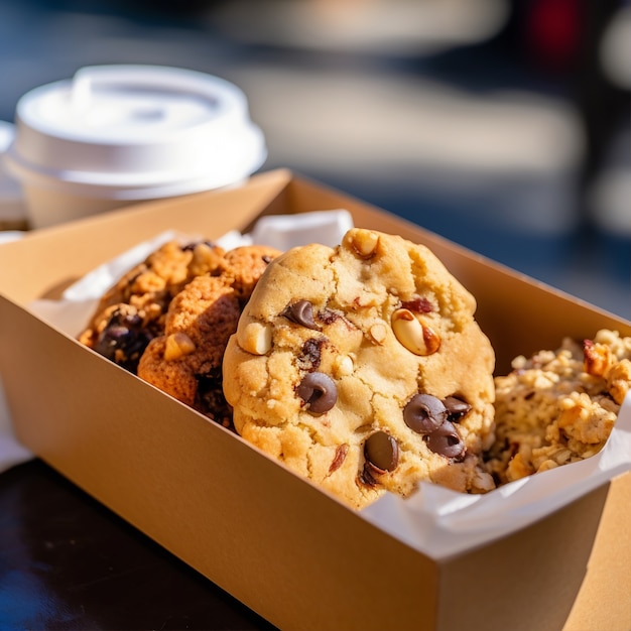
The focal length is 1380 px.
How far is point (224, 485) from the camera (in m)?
0.344
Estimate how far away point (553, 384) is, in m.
0.375
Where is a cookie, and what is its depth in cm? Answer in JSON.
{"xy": [365, 370], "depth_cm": 36.7}
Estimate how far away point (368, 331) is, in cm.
37.0
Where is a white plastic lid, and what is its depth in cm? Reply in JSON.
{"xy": [135, 133], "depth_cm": 49.1}
